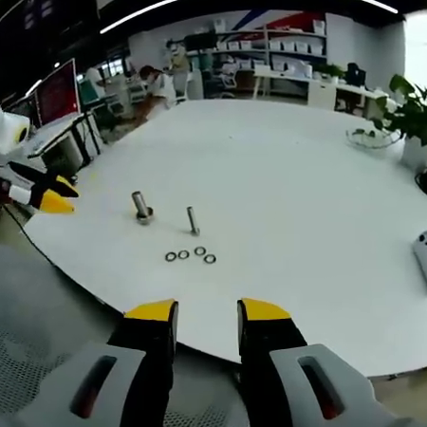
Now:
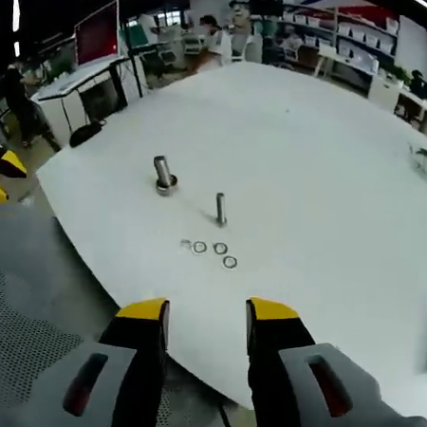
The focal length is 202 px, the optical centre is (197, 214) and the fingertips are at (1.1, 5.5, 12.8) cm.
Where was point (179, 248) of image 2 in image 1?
[165, 261]
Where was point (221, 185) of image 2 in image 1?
[190, 201]
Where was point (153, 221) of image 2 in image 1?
[139, 245]
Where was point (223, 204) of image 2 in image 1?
[194, 216]
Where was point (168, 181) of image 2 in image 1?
[146, 212]
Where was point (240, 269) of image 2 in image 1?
[219, 261]
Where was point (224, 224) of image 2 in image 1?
[198, 232]
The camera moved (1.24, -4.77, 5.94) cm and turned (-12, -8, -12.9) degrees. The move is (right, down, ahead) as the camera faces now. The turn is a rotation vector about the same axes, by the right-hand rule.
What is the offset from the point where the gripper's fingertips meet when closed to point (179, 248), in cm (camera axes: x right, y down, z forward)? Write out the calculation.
Match in image 1: (165, 261)
Lens distortion: small
With the camera's turn undone = (165, 261) rotated by (12, 8, 12.9) degrees = (189, 213)
Disparity in y = 213 − 248 = -35 px
Pixels from centre = 213 − 214 = -1 px
Depth = (focal length × move down − pixels from centre × move ahead) ÷ disparity = (202 × (-4.77) − (-1) × 5.94) ÷ (-35) = (-963.54 − (-5.94)) ÷ (-35) = -957.6 ÷ (-35) = 27.4 cm
Right of the camera ≈ -2.5 cm
Down from the camera ≈ 4.8 cm
Offset = (right, down, depth) − fingertips = (-2.5, 4.8, 27.4) − (1.1, 5.5, 12.8) = (-3.6, -0.7, 14.6) cm
Between the fingers? no
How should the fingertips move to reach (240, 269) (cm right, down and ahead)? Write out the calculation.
Match in image 1: (219, 261)
Lens distortion: small
With the camera's turn undone = (219, 261) rotated by (12, 8, 12.9) degrees = (241, 226)
Disparity in y = 226 − 269 = -43 px
Pixels from centre = 226 − 214 = 12 px
Depth = (focal length × move down − pixels from centre × move ahead) ÷ disparity = (202 × (-4.77) − 12 × 5.94) ÷ (-43) = (-963.54 − 71.28) ÷ (-43) = -1034.82 ÷ (-43) = 24.1 cm
Right of the camera ≈ 5.4 cm
Down from the camera ≈ 6.9 cm
Offset = (right, down, depth) − fingertips = (5.4, 6.9, 24.1) − (1.1, 5.5, 12.8) = (4.3, 1.4, 11.3) cm
Between the fingers? no
